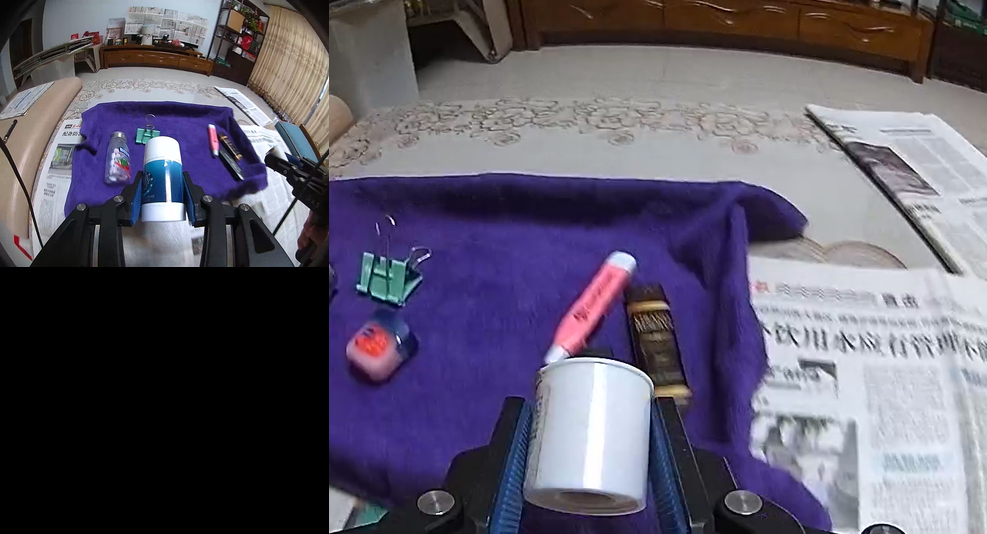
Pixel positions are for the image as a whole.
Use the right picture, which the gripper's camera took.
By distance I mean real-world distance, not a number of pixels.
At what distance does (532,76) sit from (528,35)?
1.216ft

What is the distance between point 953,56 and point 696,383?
2.247 meters

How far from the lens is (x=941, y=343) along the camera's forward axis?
250mm

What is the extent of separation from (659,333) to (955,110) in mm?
1931

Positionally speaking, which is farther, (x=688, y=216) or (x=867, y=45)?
(x=867, y=45)

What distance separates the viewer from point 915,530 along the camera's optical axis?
17.7cm

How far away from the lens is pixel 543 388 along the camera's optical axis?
10.4 centimetres

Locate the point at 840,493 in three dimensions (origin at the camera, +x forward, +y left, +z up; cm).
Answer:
(19.4, -8.8, -10.2)

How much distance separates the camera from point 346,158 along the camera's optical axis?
43.0 cm

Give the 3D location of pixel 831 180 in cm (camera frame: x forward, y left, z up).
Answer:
(38.4, -14.7, 7.3)

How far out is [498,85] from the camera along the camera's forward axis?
1.632 meters

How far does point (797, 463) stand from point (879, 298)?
12.8cm

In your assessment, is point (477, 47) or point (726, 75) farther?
point (477, 47)

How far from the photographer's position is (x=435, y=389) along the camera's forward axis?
8.83 inches

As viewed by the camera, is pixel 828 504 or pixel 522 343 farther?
pixel 522 343

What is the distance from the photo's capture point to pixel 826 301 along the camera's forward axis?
282 mm

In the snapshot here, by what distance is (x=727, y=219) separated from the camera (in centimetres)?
28.2
